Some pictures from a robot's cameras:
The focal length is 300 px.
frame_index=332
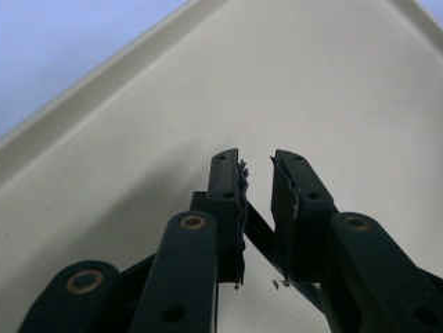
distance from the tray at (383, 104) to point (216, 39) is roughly 12.0 cm
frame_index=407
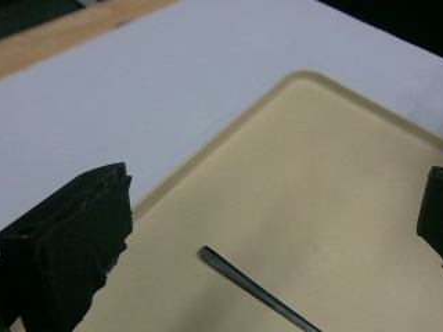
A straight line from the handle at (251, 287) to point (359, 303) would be 8.1 cm long.
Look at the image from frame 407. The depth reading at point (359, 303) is 21.2 cm.
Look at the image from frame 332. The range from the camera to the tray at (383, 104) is 19.6 cm.
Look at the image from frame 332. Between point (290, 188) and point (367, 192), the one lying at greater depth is point (367, 192).
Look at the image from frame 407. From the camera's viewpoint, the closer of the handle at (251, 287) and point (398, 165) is the handle at (251, 287).
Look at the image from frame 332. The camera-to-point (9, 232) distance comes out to 9.8 cm.
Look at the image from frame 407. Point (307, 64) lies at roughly 37.7 cm from the camera.
